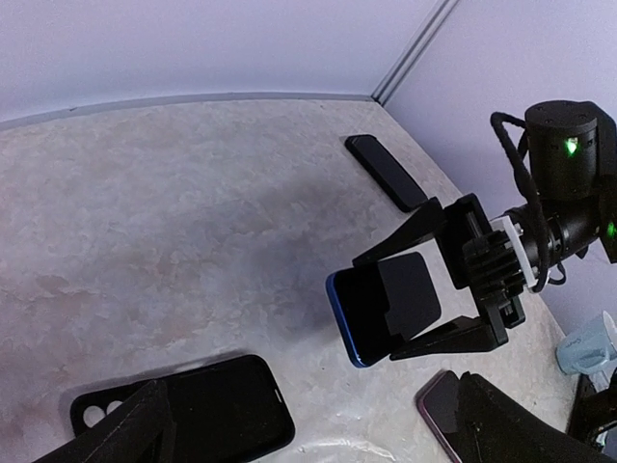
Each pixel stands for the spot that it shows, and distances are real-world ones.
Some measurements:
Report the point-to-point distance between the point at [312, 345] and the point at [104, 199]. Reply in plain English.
Roughly 9.1 inches.
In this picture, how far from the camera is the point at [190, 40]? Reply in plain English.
14.9 inches, roughly.
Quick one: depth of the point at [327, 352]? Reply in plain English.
Looks like 11.4 inches.
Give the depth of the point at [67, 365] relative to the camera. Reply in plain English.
Estimated at 7.2 inches.
